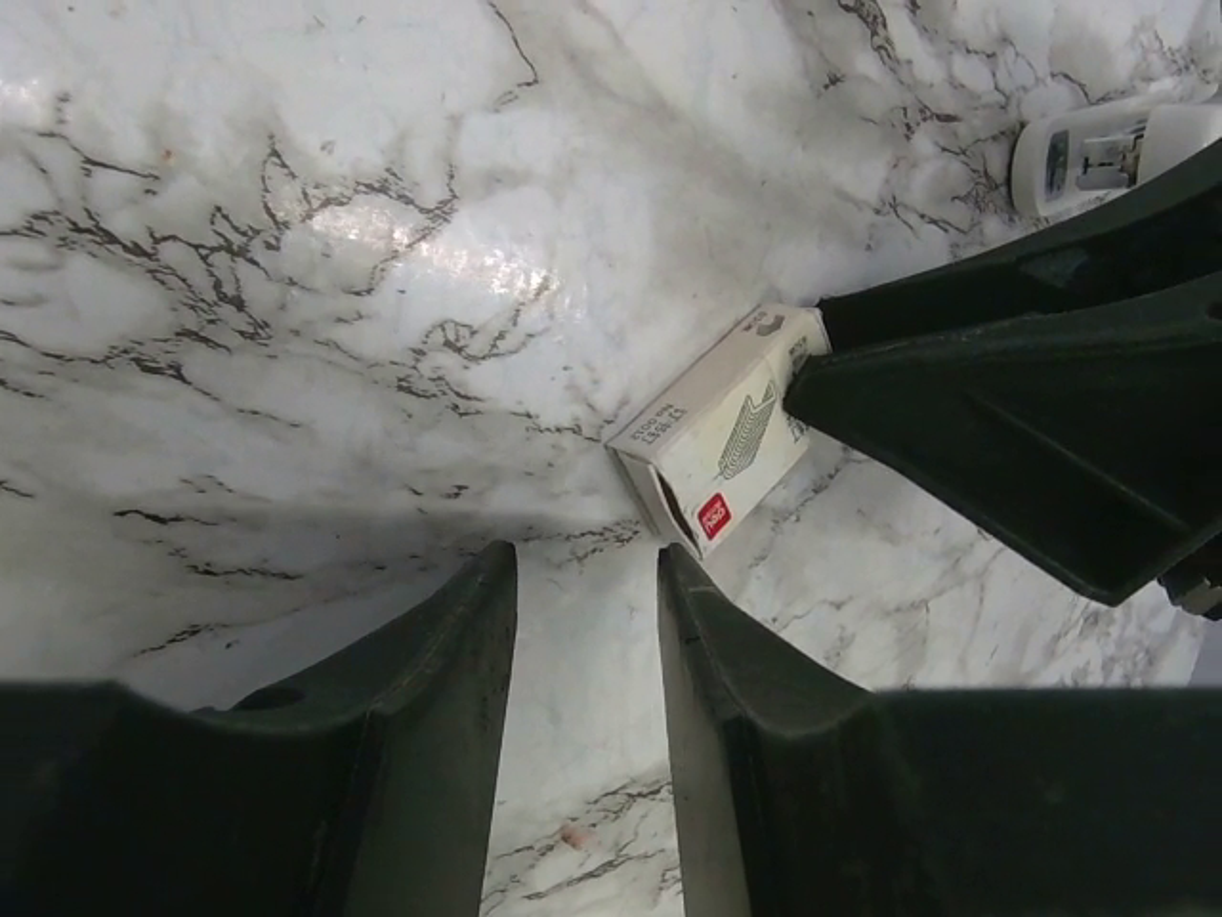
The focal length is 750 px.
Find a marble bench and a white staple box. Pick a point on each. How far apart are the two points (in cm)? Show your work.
Marble bench: at (285, 232), depth ≈ 11.3 cm
White staple box: at (724, 436), depth ≈ 16.1 cm
Gap in the image plane ≈ 7.9 cm
Depth gap = 16.1 − 11.3 = 4.8 cm
Distance = √(gap in the image plane² + depth gap²) = √(7.9² + 4.8²) = 9.2 cm
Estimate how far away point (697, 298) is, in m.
0.167
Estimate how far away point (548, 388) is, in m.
0.149
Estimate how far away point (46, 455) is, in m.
0.101
